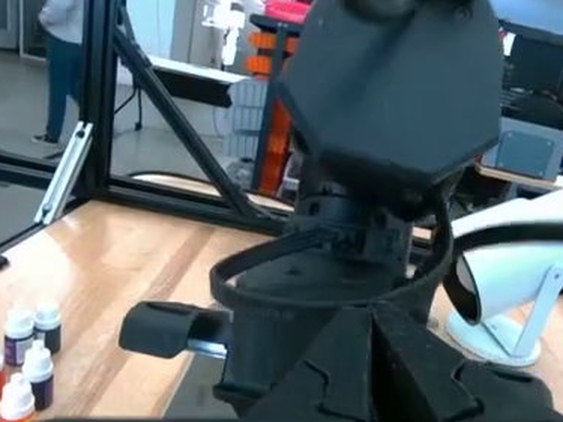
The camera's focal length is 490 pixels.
- If I'm looking through this camera, how far away is pixel (162, 281) (millimeters)? Reply in plain English.
- Close to 523 mm.
- Which is nearer in depth, pixel (331, 239) or pixel (195, 149)? Reply in plain English.
- It looks like pixel (331, 239) is nearer.
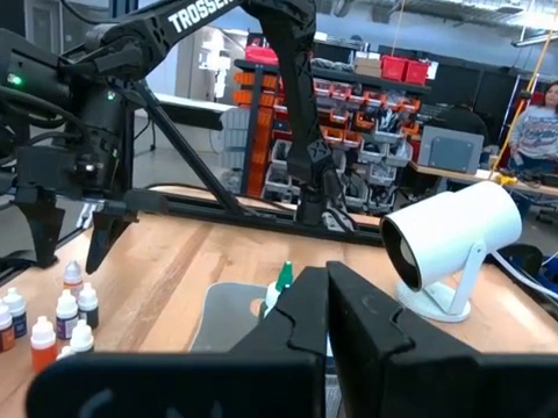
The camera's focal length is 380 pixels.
- If I'm looking through this camera, how far away is pixel (453, 340) (millimeters)? Reply in plain English.
- Close to 62 mm.
- Which is nearer in depth, pixel (0, 384) or pixel (506, 77)? Reply in plain English.
- It looks like pixel (0, 384) is nearer.
